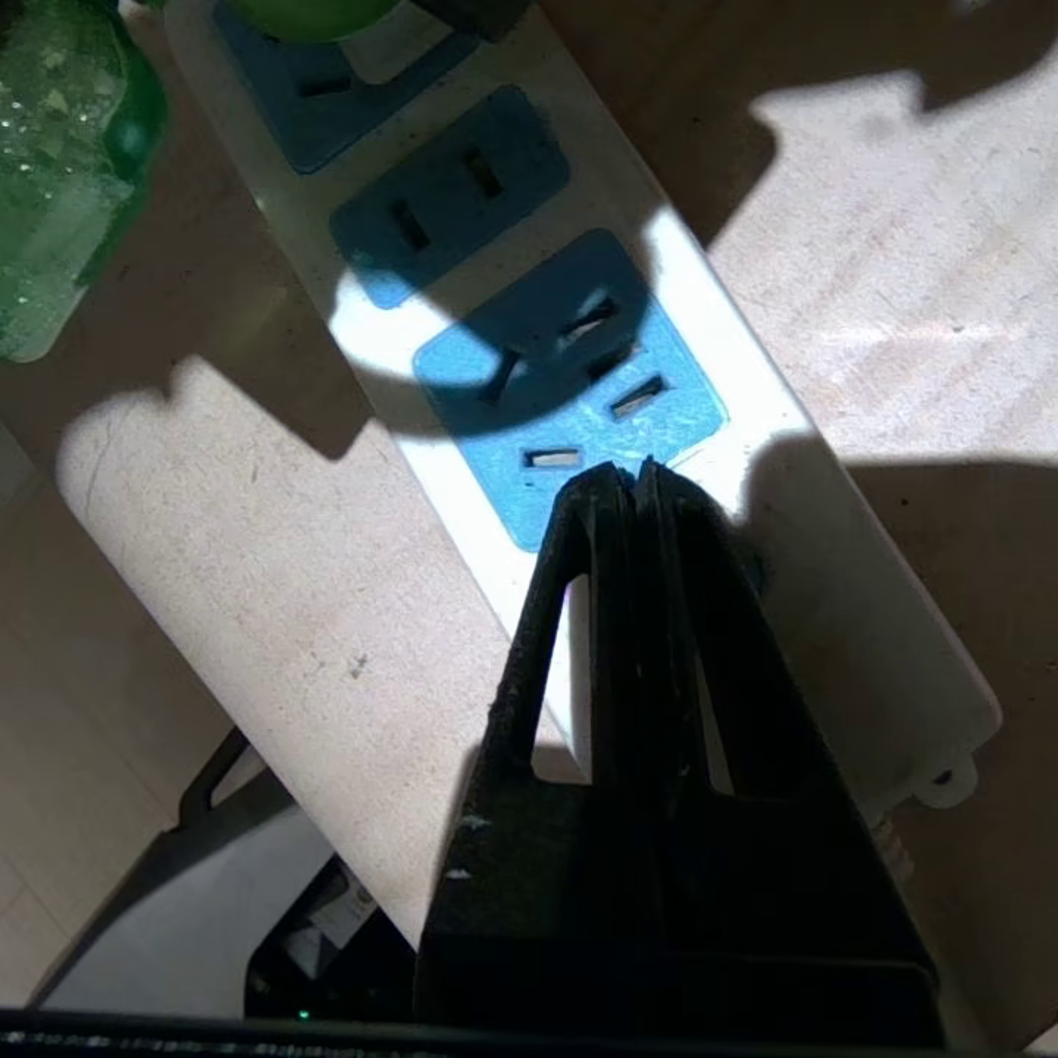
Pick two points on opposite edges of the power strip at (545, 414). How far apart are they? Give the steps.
True span: about 5.4 cm
Endpoints: (427, 492), (726, 295)
Apparent span = sqrt((726 - 427)^2 + (492 - 295)^2) = 358 px
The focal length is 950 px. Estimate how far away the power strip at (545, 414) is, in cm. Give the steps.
Depth = focal length * true span / apparent span = 950 * 5.4 / 358 = 14.3 cm
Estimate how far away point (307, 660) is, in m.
0.161
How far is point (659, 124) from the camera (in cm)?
14.1
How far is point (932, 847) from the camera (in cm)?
13.7
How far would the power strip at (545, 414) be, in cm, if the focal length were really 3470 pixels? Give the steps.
Depth = focal length * true span / apparent span = 3470 * 5.4 / 358 = 52.3 cm
